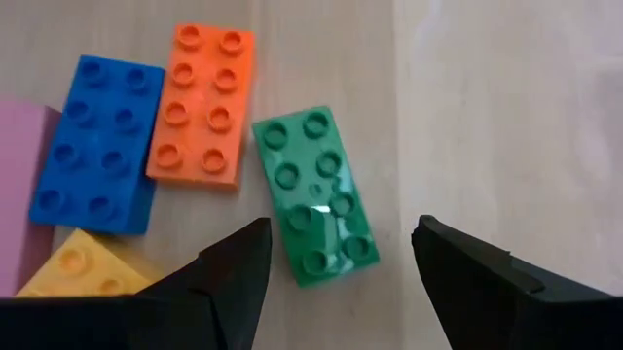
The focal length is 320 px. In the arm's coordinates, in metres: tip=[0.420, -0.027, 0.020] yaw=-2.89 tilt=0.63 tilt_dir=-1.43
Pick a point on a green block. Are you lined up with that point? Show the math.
Green block: pixel (318, 208)
Going straight down, the gripper lands at: (339, 232)
Gap right in the image: about -0.008 m
Gap up in the image: about 0.009 m
Image right, in the arm's axes = (cos(yaw), sin(yaw)) = (cos(-2.89), sin(-2.89)) = (-0.969, -0.249)
Image up, in the arm's axes = (-sin(yaw), cos(yaw)) = (0.249, -0.969)
Move = gap right * image right + gap up * image up = -0.008 * (-0.969, -0.249) + 0.009 * (0.249, -0.969) = (0.010, -0.007) m
Goal = tip + move = (0.420, -0.027) + (0.010, -0.007) = (0.430, -0.034) m
Length of the move = sqrt(0.010^2 + (-0.007)^2) = 0.012 m
Lined up (within 0.02 m)? 0.012 < 0.02, so yes
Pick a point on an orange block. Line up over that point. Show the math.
Orange block: pixel (198, 141)
Going straight down, the gripper lands at: (339, 232)
Gap right in the image: about -0.052 m
Gap up in the image: about 0.033 m
Image right, in the arm's axes = (cos(yaw), sin(yaw)) = (cos(-2.89), sin(-2.89)) = (-0.969, -0.249)
Image up, in the arm's axes = (-sin(yaw), cos(yaw)) = (0.249, -0.969)
Move = gap right * image right + gap up * image up = -0.052 * (-0.969, -0.249) + 0.033 * (0.249, -0.969) = (0.059, -0.019) m
Goal = tip + move = (0.420, -0.027) + (0.059, -0.019) = (0.479, -0.046) m
Length of the move = sqrt(0.059^2 + (-0.019)^2) = 0.062 m
Lined up already (within 0.02 m)? 0.062 >= 0.02, so no
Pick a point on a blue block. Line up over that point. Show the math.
Blue block: pixel (93, 194)
Going straight down, the gripper lands at: (339, 232)
Gap right in the image: about -0.086 m
Gap up in the image: about 0.012 m
Image right, in the arm's axes = (cos(yaw), sin(yaw)) = (cos(-2.89), sin(-2.89)) = (-0.969, -0.249)
Image up, in the arm's axes = (-sin(yaw), cos(yaw)) = (0.249, -0.969)
Move = gap right * image right + gap up * image up = -0.086 * (-0.969, -0.249) + 0.012 * (0.249, -0.969) = (0.086, 0.010) m
Goal = tip + move = (0.420, -0.027) + (0.086, 0.010) = (0.506, -0.017) m
Length of the move = sqrt(0.086^2 + 0.010^2) = 0.087 m
Lined up already (within 0.02 m)? 0.087 >= 0.02, so no
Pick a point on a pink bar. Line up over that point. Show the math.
Pink bar: pixel (29, 121)
Going straight down, the gripper lands at: (339, 232)
Gap right in the image: about -0.116 m
Gap up in the image: about 0.040 m
Image right, in the arm's axes = (cos(yaw), sin(yaw)) = (cos(-2.89), sin(-2.89)) = (-0.969, -0.249)
Image up, in the arm's axes = (-sin(yaw), cos(yaw)) = (0.249, -0.969)
Move = gap right * image right + gap up * image up = -0.116 * (-0.969, -0.249) + 0.040 * (0.249, -0.969) = (0.122, -0.010) m
Goal = tip + move = (0.420, -0.027) + (0.122, -0.010) = (0.542, -0.037) m
Length of the move = sqrt(0.122^2 + (-0.010)^2) = 0.122 m
Lined up already (within 0.02 m)? 0.122 >= 0.02, so no
